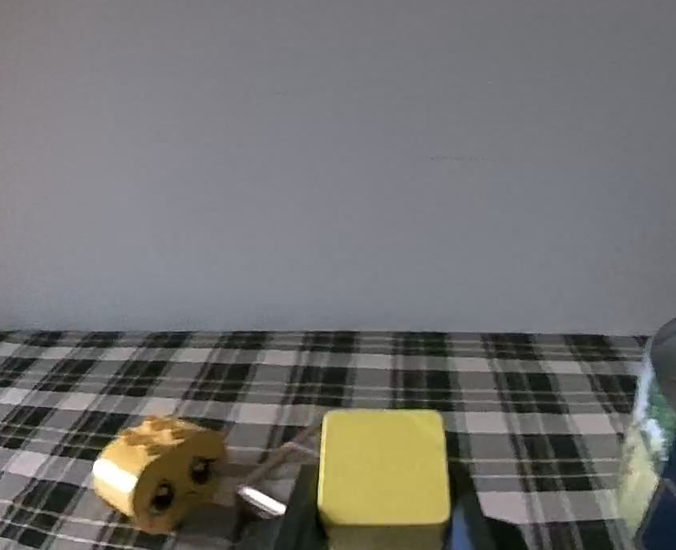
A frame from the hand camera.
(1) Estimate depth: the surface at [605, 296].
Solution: 36.8 cm
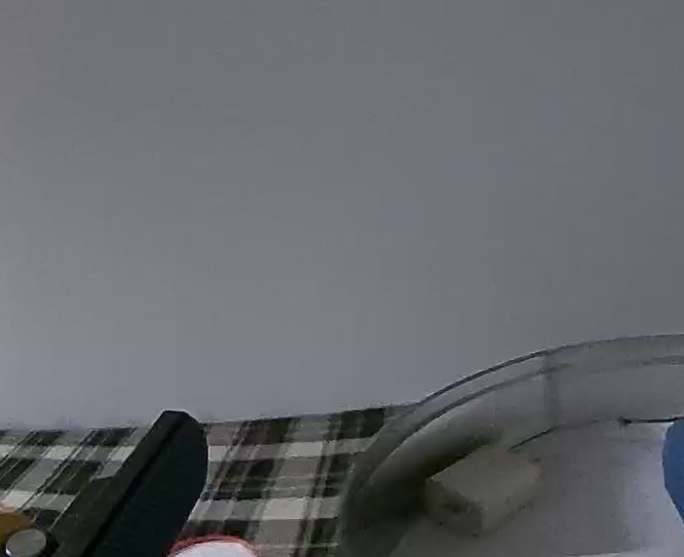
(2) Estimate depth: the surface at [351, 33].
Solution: 38.0 cm
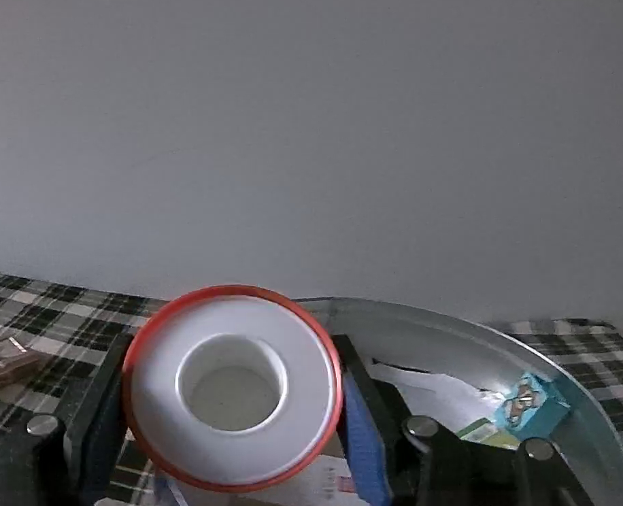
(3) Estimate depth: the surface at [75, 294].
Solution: 38.6 cm
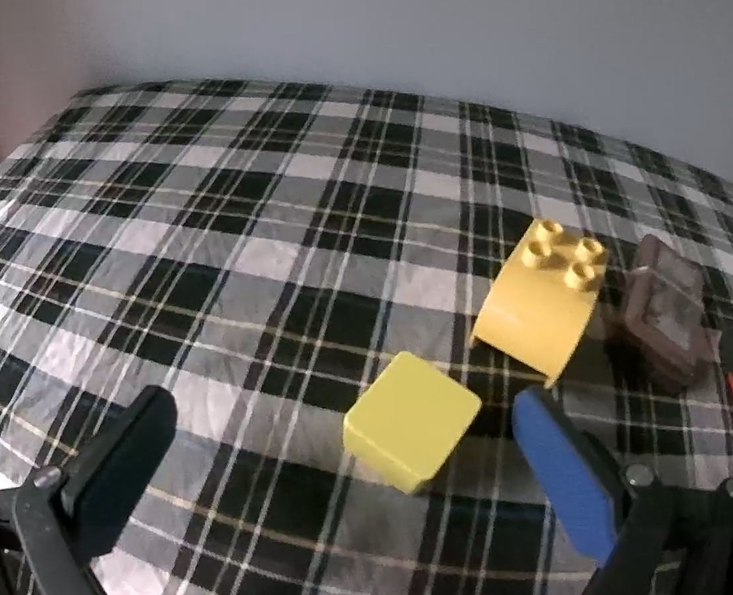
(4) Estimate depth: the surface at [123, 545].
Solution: 9.5 cm
